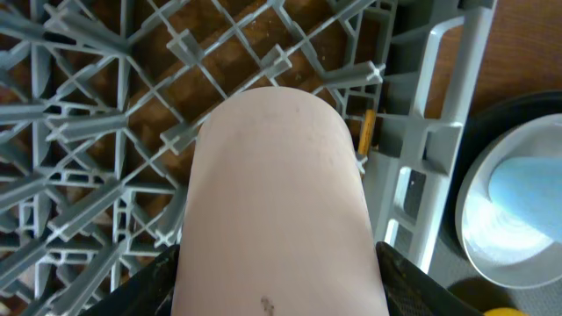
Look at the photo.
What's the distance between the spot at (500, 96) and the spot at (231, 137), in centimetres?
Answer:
approx 30.4 centimetres
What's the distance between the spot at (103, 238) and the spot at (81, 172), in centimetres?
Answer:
approx 5.6 centimetres
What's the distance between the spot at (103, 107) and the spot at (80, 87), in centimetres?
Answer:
approx 1.9 centimetres
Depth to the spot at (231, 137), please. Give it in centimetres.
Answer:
Somewhere near 9.4 centimetres.
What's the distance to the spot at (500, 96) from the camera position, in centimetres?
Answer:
About 28.1 centimetres from the camera.
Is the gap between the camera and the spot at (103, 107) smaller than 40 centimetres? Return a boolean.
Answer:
true
